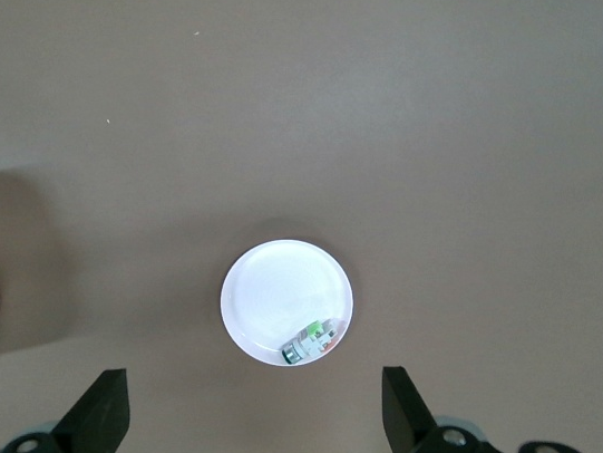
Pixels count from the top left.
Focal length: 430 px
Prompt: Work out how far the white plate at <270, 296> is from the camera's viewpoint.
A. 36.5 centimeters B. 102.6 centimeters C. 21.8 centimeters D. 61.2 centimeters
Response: D

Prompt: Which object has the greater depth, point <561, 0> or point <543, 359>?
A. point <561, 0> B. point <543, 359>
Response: B

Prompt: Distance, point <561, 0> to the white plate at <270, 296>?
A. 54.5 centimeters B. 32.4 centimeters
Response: A

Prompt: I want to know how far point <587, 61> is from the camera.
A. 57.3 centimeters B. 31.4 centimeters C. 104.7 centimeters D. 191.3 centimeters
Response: A

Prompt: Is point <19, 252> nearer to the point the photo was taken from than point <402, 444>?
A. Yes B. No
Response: B

